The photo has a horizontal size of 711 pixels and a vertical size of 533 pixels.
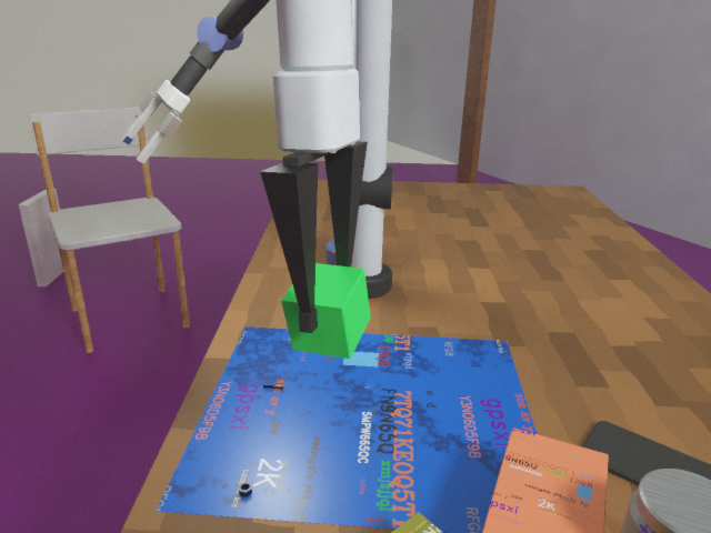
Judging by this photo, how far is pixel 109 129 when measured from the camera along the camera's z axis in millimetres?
2322

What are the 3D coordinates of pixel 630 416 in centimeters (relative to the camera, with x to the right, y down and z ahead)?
(33.6, 18.4, 69.6)

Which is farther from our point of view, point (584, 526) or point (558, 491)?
point (558, 491)

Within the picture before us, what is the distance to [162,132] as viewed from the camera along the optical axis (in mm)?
1123

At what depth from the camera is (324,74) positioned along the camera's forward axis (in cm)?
33.3

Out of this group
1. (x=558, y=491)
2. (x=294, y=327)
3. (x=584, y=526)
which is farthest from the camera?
(x=558, y=491)

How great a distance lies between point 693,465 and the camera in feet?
2.005

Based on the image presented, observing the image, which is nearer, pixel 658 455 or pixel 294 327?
pixel 294 327

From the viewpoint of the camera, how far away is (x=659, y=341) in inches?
33.79

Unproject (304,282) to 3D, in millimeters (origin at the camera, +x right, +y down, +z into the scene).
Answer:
(-33, 10, 366)

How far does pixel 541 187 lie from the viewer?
5.261 feet

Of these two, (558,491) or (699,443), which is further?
(699,443)

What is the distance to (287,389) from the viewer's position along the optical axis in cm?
73.2

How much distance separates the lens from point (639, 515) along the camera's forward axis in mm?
421

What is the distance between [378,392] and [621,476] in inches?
11.39

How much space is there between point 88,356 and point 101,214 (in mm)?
568

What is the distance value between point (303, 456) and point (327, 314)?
29.4 centimetres

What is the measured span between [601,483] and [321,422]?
309 millimetres

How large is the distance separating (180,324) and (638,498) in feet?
7.259

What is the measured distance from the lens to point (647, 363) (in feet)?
2.634

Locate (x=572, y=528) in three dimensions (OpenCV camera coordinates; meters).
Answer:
(0.177, 0.213, 0.463)

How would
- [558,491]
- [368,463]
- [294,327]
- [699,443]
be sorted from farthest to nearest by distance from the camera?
[699,443], [368,463], [558,491], [294,327]

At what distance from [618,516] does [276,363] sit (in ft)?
1.461
